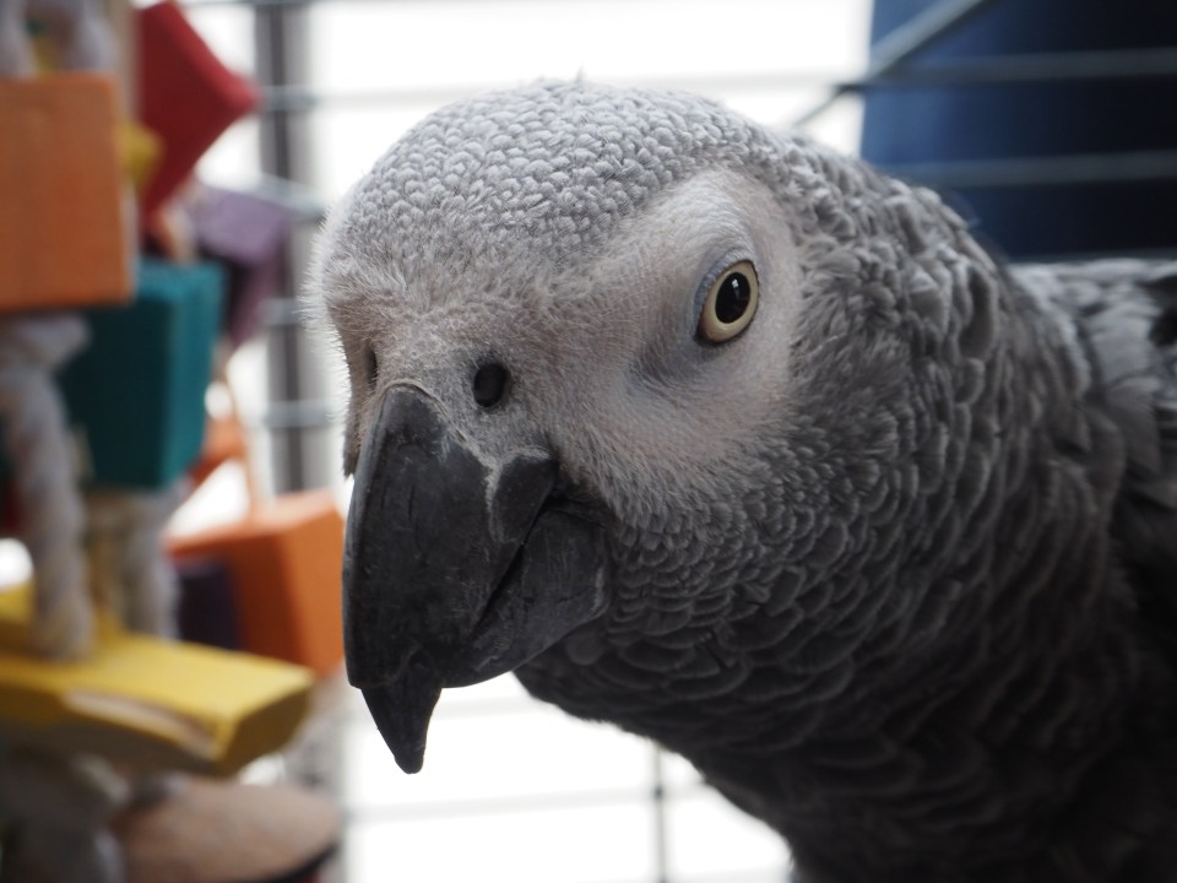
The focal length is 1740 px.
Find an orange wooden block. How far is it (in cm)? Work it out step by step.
Location: (283, 577)
Opposite edges: (256, 510), (323, 672)
Size in the image = √((323 − 256)² + (672 − 510)²) = 175 px
Real size ≈ 3.2 cm
Depth = focal length × real size / size in the image = 1740 × 3.2 / 175 = 31.8 cm
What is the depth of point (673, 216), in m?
0.20
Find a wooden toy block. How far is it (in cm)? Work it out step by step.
Location: (146, 377)
Opposite edges: (114, 485), (183, 266)
Size in the image = √((183 − 114)² + (485 − 266)²) = 230 px
Real size ≈ 3.7 cm
Depth = focal length × real size / size in the image = 1740 × 3.7 / 230 = 28.0 cm
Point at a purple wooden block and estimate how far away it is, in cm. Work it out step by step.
Location: (242, 249)
Opposite edges: (231, 190), (256, 329)
Size in the image = √((256 − 231)² + (329 − 190)²) = 141 px
Real size ≈ 2.7 cm
Depth = focal length × real size / size in the image = 1740 × 2.7 / 141 = 33.3 cm
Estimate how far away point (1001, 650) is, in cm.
23.9
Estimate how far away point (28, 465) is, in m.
0.26
